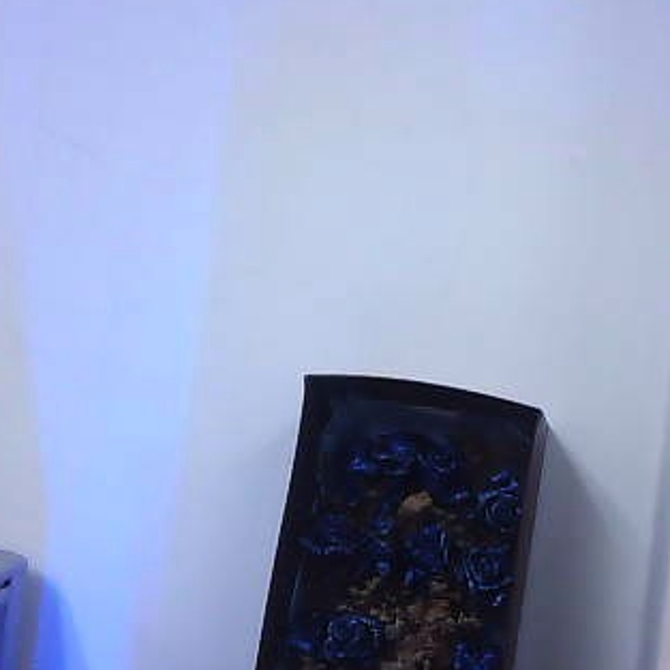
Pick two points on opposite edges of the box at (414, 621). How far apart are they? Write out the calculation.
Real span ≈ 21.4 cm
Endpoints: (268, 600), (514, 637)
Span in the image = √((514 - 268)² + (637 - 600)²) = 249 px
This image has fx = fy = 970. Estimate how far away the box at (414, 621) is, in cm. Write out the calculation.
Depth = focal length · real span / span in the image = 970 · 21.4 / 249 = 83.4 cm
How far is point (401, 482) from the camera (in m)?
0.888
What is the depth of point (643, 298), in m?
0.925
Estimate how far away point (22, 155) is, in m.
1.012
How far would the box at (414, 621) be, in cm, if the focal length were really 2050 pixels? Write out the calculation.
Depth = focal length · real span / span in the image = 2050 · 21.4 / 249 = 176.2 cm
